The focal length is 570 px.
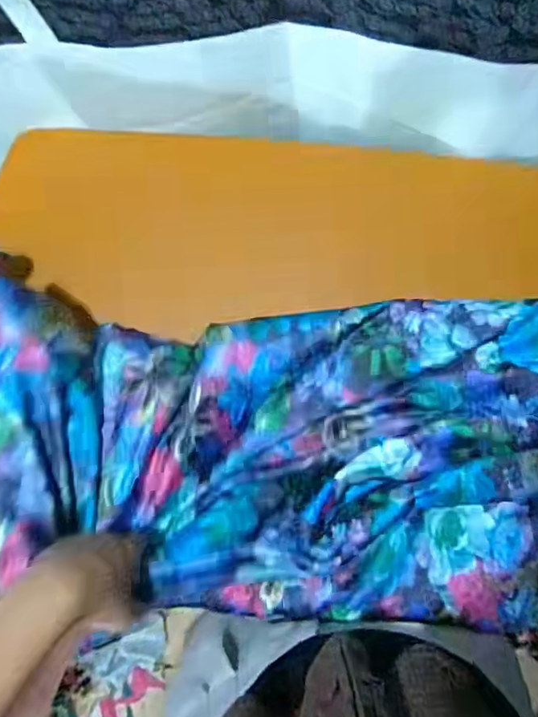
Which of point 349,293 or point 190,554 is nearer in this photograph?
point 190,554

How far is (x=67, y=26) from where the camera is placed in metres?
0.508

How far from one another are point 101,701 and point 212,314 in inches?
30.88

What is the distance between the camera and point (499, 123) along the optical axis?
566mm

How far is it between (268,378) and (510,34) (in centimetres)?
38.0

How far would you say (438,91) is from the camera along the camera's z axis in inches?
22.58

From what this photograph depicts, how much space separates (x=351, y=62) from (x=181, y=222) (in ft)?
1.395

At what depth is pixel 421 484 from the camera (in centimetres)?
50.3

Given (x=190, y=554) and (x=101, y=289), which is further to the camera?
(x=101, y=289)

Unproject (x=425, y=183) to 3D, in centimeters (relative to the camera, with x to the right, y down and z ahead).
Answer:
(26.0, -29.0, 88.4)

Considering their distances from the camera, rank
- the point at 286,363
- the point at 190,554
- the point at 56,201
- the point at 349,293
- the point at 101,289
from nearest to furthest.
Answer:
the point at 190,554 < the point at 286,363 < the point at 56,201 < the point at 101,289 < the point at 349,293

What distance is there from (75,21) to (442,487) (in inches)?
20.85

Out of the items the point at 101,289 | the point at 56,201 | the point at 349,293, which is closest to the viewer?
the point at 56,201

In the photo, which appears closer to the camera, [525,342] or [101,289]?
[525,342]

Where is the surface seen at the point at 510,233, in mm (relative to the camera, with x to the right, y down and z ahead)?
(378, -195, 832)

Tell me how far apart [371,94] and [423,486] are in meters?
0.425

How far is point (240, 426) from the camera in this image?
555 mm

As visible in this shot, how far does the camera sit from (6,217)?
72.2 cm

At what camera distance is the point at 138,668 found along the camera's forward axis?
120.5 cm

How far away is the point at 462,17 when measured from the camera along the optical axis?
44.0 cm

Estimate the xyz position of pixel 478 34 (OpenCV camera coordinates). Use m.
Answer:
(0.184, -0.285, 0.452)

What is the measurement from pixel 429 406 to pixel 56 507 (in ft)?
1.100

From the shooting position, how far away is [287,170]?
3.033ft
